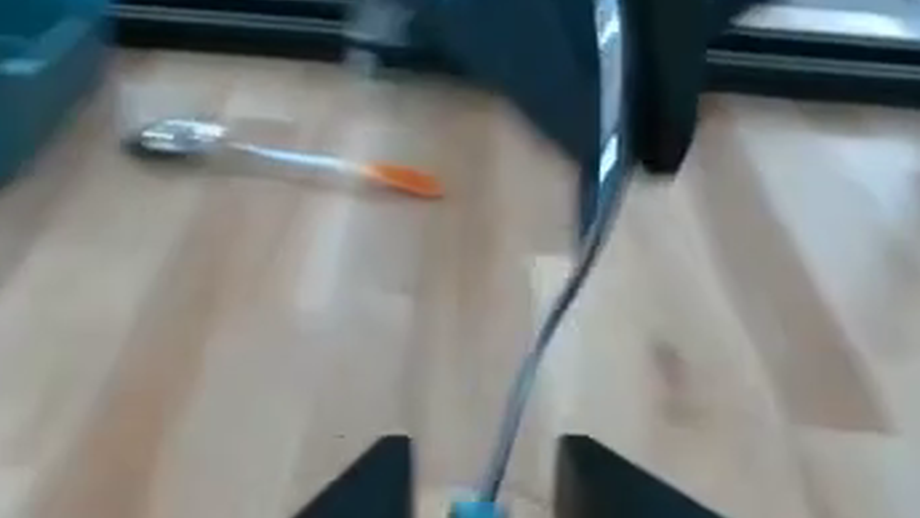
Going 80 cm along the direction the fingers point: short of the spoon @ (174, 137) still? Answer in JSON. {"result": false}
Give the horizontal offset in the image from the fingertips to the spoon @ (174, 137). Use cm. Roughly is fine. Answer in JSON. Count right as positive. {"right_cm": -14}
